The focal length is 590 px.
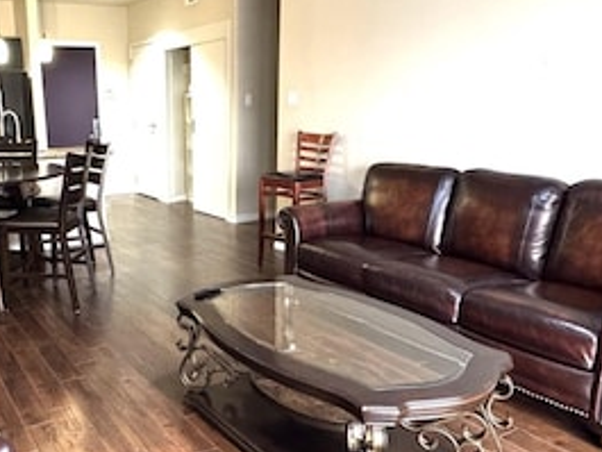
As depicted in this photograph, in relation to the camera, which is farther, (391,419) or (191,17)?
(191,17)

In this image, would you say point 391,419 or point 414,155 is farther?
point 414,155

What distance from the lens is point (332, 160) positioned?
4816mm

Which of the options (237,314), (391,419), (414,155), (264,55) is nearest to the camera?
(391,419)

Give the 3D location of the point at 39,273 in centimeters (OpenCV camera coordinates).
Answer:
(-184, 33, 382)

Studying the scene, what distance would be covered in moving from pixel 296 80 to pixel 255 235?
1501 millimetres

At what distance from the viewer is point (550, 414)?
9.02 ft

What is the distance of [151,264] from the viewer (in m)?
4.64

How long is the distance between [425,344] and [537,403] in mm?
886

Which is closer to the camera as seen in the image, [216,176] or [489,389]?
[489,389]

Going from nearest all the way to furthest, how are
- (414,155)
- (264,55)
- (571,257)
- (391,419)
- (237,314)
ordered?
(391,419) → (237,314) → (571,257) → (414,155) → (264,55)

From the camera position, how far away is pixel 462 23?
12.6ft

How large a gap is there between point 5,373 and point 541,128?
3.11 m

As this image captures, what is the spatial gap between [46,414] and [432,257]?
218cm

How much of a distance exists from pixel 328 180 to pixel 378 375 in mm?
3057

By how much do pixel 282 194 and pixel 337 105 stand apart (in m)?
0.83

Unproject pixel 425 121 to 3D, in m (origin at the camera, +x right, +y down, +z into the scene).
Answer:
(0.76, -0.68, 4.14)

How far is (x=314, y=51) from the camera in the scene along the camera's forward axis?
4.88 metres

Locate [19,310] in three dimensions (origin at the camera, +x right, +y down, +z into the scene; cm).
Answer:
(-183, 54, 350)

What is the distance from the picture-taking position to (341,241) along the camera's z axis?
3.70 m

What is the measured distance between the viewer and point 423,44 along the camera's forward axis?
13.4 ft

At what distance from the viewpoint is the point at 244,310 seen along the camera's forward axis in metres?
2.54

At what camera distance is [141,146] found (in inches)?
308
